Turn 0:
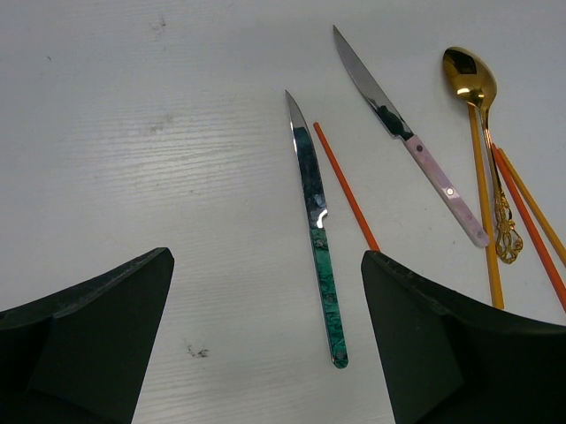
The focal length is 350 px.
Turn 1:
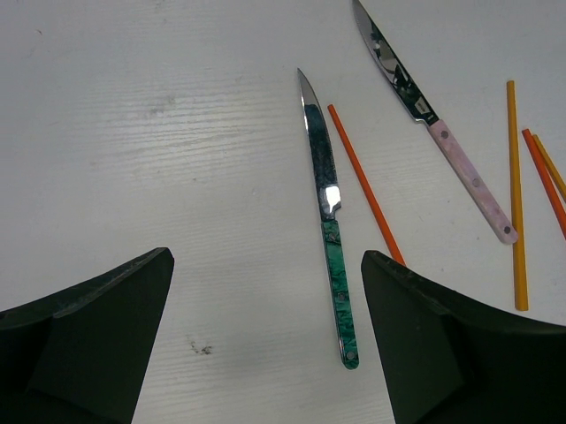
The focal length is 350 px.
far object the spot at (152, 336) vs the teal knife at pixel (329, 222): the teal knife at pixel (329, 222)
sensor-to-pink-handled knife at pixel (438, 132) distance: 27.3 centimeters
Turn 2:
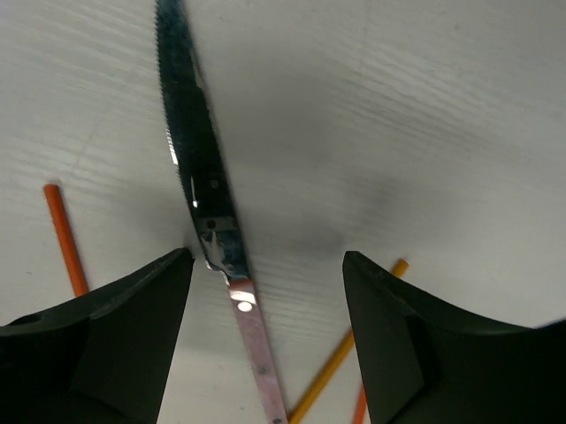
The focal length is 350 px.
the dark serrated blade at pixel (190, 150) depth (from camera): 12.9 centimeters
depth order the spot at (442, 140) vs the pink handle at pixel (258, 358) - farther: the pink handle at pixel (258, 358)
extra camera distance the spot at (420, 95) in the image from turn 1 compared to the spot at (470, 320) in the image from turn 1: 19.9 centimeters
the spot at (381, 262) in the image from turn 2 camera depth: 16.2 centimeters
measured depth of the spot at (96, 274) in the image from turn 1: 25.7 centimeters
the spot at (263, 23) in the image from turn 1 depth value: 26.7 centimeters
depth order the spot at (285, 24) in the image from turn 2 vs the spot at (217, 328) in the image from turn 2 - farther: the spot at (217, 328) in the image from turn 2
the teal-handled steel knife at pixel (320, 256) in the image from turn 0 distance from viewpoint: 28.4 centimeters
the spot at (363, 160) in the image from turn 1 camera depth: 27.2 centimeters
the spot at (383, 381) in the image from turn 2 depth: 9.2 centimeters
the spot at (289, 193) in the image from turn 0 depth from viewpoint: 29.0 centimeters
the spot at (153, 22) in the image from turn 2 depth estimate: 10.8 centimeters
